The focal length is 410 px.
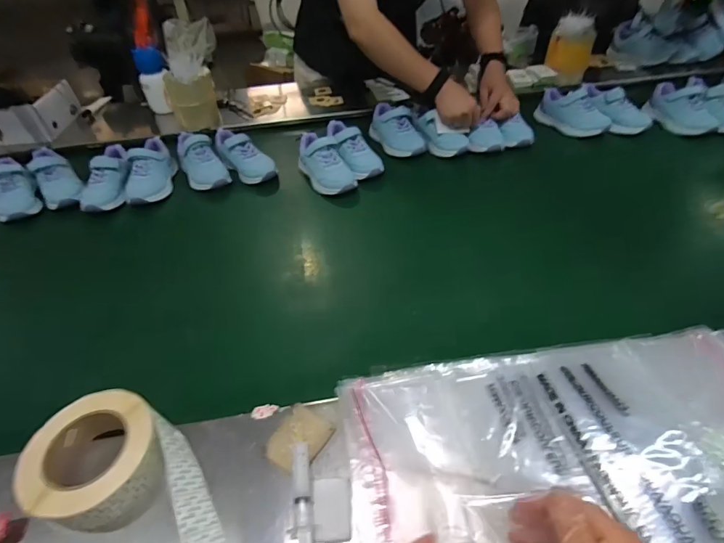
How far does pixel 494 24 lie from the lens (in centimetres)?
93.4

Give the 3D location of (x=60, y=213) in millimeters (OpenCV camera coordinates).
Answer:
(-603, -116, 814)

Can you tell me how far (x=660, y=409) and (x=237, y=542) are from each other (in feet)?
1.438

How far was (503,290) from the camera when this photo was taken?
0.852 meters

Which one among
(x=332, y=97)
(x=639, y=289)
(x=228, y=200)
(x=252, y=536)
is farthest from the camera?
(x=332, y=97)

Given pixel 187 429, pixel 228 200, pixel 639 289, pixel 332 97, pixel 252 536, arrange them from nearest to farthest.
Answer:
1. pixel 252 536
2. pixel 187 429
3. pixel 639 289
4. pixel 228 200
5. pixel 332 97

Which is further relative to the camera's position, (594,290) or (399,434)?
(594,290)

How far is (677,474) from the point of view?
37.3 cm

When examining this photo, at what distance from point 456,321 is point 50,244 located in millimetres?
869

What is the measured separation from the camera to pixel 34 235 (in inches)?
32.98

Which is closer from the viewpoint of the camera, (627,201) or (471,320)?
(627,201)

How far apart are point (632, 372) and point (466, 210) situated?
506 millimetres

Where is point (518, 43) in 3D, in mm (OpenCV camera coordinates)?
(502, -731, 1310)

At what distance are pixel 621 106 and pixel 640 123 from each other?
0.056 meters

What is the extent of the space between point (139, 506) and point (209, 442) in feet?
0.288

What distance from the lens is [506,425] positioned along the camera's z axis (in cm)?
44.1

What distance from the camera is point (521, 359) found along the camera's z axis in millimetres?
497

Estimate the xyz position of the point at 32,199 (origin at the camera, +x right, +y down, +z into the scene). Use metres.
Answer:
(-0.651, -0.141, 0.803)

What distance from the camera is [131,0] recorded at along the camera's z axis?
3.586 ft

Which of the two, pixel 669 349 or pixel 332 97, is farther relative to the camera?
pixel 332 97

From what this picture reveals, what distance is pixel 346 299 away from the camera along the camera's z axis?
0.909m

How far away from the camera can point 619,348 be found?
49.2 centimetres

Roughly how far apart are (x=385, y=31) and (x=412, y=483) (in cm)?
82.8
